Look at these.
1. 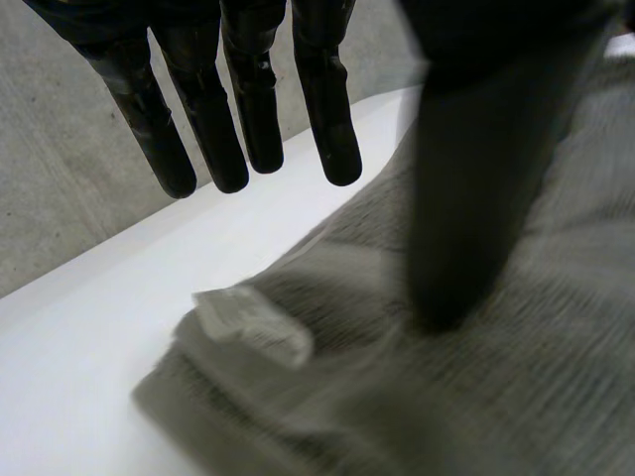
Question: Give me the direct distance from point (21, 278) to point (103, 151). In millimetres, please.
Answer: roughly 202 mm

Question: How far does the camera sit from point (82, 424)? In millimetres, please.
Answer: roughly 219 mm

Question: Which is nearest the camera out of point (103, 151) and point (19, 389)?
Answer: point (19, 389)

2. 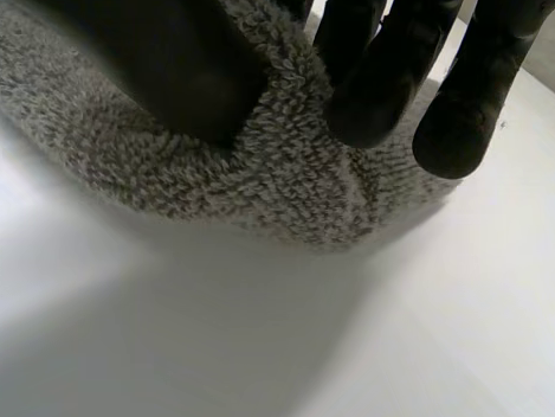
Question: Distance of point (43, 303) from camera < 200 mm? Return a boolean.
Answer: true

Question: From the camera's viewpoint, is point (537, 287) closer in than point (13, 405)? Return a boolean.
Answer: false

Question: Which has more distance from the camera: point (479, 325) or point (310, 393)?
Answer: point (479, 325)

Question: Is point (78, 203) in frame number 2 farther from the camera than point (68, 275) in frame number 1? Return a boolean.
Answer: false

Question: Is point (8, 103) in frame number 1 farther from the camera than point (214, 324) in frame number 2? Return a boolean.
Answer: true

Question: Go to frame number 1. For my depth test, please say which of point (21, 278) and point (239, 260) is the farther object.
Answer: point (21, 278)

